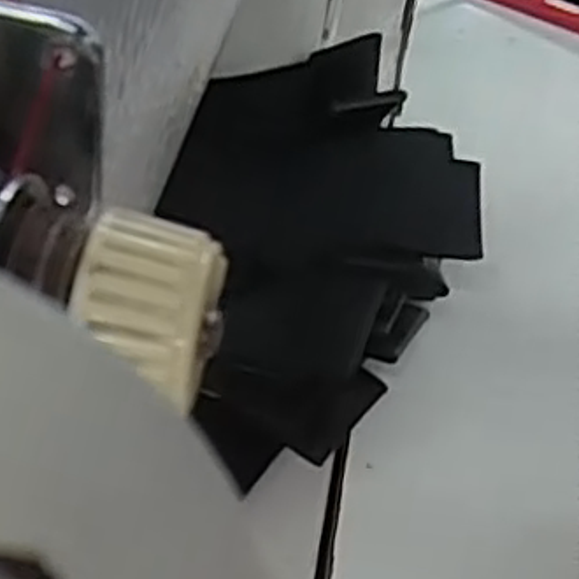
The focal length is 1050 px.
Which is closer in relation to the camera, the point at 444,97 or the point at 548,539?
the point at 548,539

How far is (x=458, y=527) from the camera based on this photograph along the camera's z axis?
11.78 inches

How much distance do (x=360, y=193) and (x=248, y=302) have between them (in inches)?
2.17

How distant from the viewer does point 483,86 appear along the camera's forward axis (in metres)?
0.421

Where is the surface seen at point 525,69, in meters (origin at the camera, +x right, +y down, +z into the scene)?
(0.094, -0.087, 0.430)

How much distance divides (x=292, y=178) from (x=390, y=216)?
33 mm

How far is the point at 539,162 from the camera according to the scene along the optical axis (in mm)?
398

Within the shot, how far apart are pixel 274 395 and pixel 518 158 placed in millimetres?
157

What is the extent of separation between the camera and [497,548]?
29.5cm

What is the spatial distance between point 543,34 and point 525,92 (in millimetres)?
37

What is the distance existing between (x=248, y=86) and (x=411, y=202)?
6.7 cm

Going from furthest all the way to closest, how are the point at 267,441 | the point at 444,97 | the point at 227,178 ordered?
the point at 444,97 > the point at 227,178 > the point at 267,441

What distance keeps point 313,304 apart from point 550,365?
85mm

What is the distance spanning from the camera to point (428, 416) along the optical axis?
317mm

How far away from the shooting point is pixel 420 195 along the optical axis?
33.1 centimetres

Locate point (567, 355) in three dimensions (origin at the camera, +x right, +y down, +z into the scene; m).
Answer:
(0.090, 0.021, 0.341)

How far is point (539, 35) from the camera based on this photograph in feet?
1.451

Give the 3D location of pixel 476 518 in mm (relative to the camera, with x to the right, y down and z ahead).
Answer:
(54, 66, 301)

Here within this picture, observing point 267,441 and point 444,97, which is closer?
point 267,441

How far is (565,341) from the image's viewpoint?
1.129ft

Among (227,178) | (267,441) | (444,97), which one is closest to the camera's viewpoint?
(267,441)

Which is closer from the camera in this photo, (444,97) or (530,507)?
(530,507)

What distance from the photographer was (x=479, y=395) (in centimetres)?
32.5
